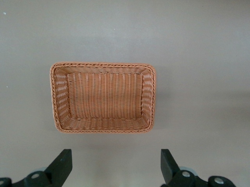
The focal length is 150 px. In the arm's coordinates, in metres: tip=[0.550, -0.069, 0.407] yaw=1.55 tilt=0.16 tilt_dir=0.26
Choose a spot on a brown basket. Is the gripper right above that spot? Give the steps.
Brown basket: at (103, 64)
Going straight down, the gripper lands at: (118, 86)
Offset right in the picture ≈ -0.048 m
Offset up in the picture ≈ 0.080 m
Picture right, in the arm's axes = (cos(yaw), sin(yaw)) = (cos(1.55), sin(1.55)) = (0.021, 1.000)
Picture up, in the arm's axes = (-sin(yaw), cos(yaw)) = (-1.000, 0.021)
Move = offset right × picture right + offset up × picture up = -0.048 × (0.021, 1.000) + 0.080 × (-1.000, 0.021) = (-0.081, -0.046) m
Target = tip + move = (0.550, -0.069) + (-0.081, -0.046) = (0.469, -0.115) m
Distance to move = √((-0.081)² + (-0.046)²) = 0.093 m
Lined up (within 0.02 m)? 0.093 ≥ 0.02, so no
